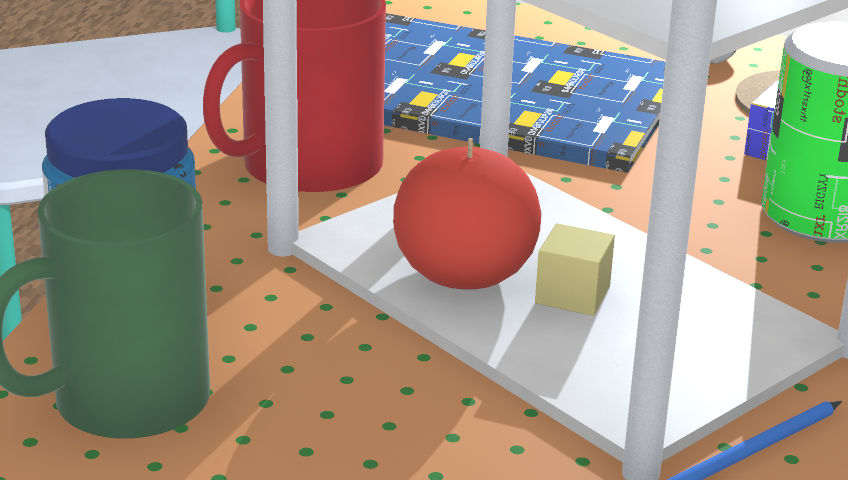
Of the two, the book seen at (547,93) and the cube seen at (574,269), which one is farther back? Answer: the book
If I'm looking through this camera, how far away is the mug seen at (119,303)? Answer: 74.5 cm
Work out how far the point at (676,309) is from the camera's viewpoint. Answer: 71.7 cm
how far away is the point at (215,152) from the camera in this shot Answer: 104.4 cm
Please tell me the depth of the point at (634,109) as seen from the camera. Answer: 109.1 cm
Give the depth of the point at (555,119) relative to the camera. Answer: 107.4 cm
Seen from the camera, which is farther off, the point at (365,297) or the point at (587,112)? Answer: the point at (587,112)
